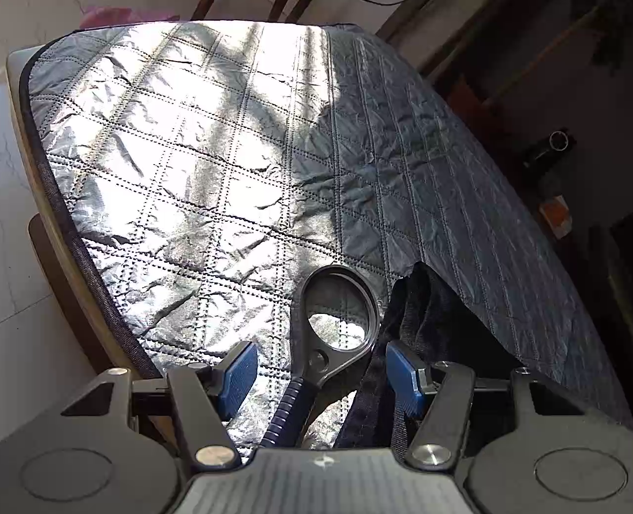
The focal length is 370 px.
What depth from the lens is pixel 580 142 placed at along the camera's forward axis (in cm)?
112.5

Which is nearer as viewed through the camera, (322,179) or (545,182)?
(322,179)

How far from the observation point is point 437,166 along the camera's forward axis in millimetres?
474

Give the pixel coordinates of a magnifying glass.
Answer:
[339,317]

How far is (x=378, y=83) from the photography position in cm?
51.6

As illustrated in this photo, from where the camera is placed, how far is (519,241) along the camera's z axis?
1.714 ft

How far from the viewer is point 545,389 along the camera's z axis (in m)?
0.078

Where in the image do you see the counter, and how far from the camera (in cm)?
(206,204), 25.3 cm

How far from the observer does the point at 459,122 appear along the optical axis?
2.047ft

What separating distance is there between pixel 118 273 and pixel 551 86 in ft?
5.078

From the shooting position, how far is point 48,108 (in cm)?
20.7

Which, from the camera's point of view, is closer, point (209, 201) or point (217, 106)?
point (209, 201)

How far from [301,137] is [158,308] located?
0.221m

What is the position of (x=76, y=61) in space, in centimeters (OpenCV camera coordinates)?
(-21.2, -17.3, 23.8)

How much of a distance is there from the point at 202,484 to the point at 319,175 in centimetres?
30.1

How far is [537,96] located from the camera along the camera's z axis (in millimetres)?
1171

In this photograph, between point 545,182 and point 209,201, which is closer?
point 209,201

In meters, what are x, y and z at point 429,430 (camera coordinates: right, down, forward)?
(0.023, 0.035, 0.067)

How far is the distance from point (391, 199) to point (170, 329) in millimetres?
259
